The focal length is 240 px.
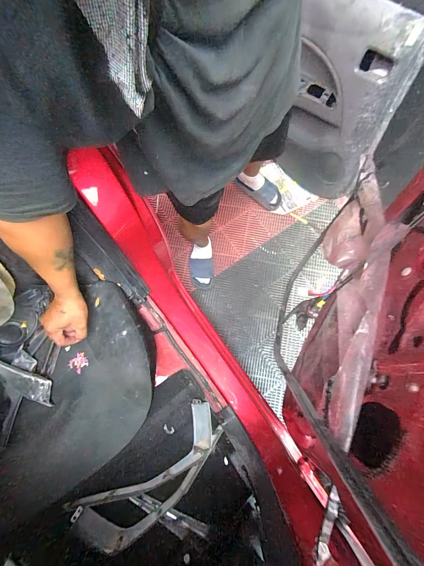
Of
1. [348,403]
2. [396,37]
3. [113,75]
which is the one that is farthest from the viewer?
[396,37]

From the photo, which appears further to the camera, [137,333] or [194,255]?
[194,255]

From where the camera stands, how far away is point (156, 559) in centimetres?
75.0

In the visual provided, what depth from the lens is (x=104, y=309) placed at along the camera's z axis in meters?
0.639

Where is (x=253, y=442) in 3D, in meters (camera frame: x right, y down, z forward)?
(0.123, 0.469, 0.715)

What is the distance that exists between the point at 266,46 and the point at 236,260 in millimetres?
1000

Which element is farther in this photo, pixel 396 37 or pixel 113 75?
pixel 396 37

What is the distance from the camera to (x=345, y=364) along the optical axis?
40.4cm

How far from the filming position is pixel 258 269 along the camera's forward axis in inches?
49.62

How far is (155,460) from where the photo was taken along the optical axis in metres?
0.841

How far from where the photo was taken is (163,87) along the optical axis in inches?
10.63

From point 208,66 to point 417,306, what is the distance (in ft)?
1.411

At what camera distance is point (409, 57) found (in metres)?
0.756

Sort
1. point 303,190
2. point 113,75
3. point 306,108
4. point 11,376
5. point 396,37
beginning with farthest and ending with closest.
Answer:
point 303,190 → point 306,108 → point 396,37 → point 11,376 → point 113,75

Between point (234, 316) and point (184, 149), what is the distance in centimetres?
92.4

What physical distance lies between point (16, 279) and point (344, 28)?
1.287 meters

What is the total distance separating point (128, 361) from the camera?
0.588 metres

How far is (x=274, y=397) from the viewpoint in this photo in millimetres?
1150

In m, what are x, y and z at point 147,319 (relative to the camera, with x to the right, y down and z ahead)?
(-0.214, 0.119, 0.801)

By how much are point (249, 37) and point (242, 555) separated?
3.834ft

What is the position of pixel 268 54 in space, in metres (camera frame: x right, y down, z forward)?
(0.069, -0.278, 0.295)

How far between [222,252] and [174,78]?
101.4cm

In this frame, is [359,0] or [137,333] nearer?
[137,333]
